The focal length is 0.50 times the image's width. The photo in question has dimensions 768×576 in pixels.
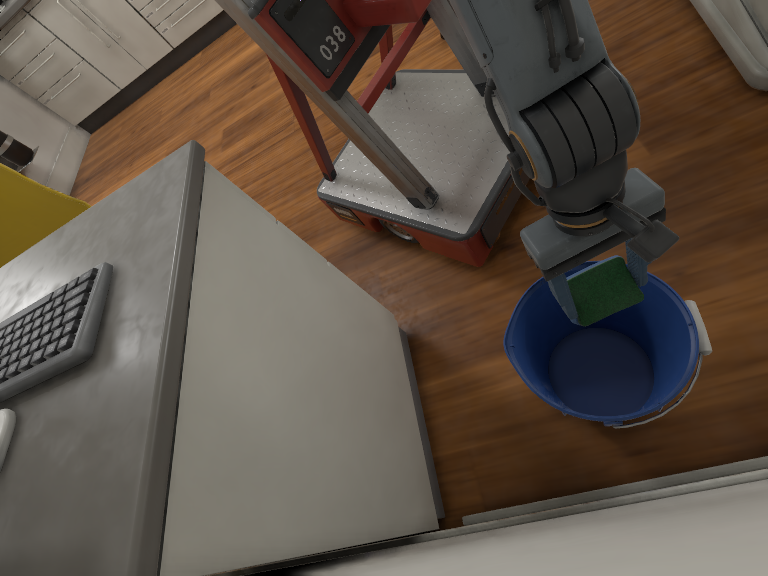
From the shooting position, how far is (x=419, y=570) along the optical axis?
22.0 cm

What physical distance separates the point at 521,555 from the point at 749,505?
0.145 m

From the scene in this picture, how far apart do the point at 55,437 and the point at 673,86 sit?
1482 millimetres

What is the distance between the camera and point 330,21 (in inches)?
28.89

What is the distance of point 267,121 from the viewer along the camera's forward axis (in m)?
2.020

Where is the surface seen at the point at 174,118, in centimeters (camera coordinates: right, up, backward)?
(-137.6, 111.3, -261.0)

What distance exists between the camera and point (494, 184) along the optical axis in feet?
3.201

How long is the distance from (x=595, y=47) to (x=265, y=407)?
0.493 m

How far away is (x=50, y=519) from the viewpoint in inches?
14.61

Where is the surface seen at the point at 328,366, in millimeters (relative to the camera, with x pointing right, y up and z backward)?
(-95, -134, -680)

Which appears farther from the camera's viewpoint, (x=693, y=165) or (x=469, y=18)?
(x=693, y=165)

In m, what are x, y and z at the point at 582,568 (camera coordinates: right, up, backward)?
(0.063, -0.088, -0.125)

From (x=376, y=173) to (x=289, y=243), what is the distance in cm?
55.9

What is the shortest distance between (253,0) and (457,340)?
2.776 ft

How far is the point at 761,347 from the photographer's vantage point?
30.06 inches

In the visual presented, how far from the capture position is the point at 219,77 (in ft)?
8.358

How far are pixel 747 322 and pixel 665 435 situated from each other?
27.9cm

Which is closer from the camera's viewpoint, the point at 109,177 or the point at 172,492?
the point at 172,492

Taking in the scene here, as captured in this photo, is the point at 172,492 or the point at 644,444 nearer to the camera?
the point at 172,492

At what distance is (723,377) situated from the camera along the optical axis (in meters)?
0.771

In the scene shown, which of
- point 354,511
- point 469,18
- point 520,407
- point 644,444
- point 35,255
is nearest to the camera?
point 469,18

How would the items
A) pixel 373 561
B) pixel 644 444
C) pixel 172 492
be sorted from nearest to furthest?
pixel 172 492 → pixel 373 561 → pixel 644 444

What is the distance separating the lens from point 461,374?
101.2 centimetres
